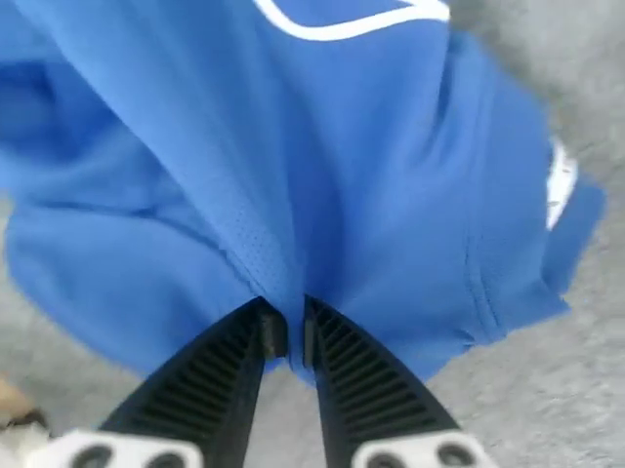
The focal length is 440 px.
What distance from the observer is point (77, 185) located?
152 millimetres

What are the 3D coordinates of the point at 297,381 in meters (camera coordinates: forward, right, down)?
(0.219, -0.012, 0.073)

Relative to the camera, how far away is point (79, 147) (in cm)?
14.8

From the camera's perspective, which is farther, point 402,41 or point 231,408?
point 402,41

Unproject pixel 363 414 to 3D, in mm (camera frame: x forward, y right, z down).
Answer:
(87, 8, 35)

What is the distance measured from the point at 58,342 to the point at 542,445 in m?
0.252

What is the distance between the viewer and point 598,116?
0.532 feet

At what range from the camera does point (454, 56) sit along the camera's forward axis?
13.3cm

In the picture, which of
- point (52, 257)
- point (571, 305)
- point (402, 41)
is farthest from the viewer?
point (571, 305)

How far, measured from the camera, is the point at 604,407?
222 mm

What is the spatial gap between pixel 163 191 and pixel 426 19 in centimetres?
10.2

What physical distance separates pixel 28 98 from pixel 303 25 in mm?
94

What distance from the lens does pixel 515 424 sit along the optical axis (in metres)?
0.229

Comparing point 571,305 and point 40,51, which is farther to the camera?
point 571,305

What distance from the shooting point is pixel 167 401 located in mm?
86

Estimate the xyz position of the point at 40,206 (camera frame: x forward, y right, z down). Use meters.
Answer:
(0.158, -0.101, -0.010)

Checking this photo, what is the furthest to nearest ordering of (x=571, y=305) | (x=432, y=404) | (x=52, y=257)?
(x=571, y=305), (x=52, y=257), (x=432, y=404)

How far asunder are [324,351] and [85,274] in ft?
0.356

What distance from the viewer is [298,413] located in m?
0.228

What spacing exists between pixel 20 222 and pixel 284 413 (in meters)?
0.149

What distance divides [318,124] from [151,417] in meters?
0.097

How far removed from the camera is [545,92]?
0.521 feet
